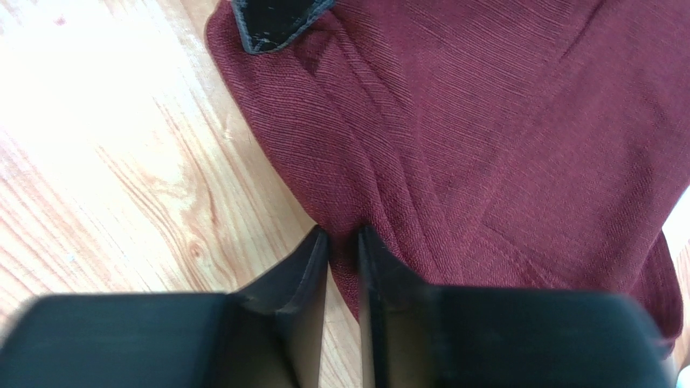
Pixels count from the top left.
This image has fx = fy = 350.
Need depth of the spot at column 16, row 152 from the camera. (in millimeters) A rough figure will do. 112 millimeters
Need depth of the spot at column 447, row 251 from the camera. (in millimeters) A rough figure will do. 165 millimeters
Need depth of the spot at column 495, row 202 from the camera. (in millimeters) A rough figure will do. 176 millimeters
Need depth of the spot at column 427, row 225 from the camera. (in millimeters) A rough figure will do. 158 millimeters
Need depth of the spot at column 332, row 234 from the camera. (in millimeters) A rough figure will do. 144 millimeters
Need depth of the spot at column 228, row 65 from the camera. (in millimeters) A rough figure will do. 123 millimeters
